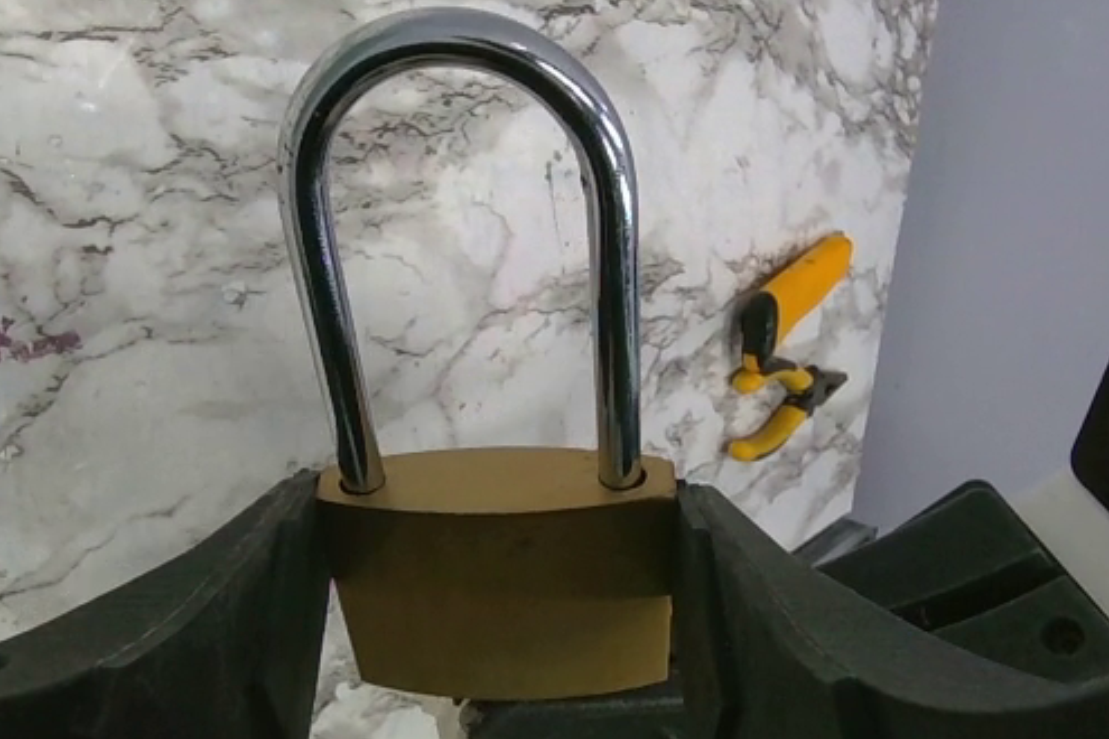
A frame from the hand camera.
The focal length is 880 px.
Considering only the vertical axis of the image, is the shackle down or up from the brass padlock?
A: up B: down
A: up
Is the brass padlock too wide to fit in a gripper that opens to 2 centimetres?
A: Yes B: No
A: Yes
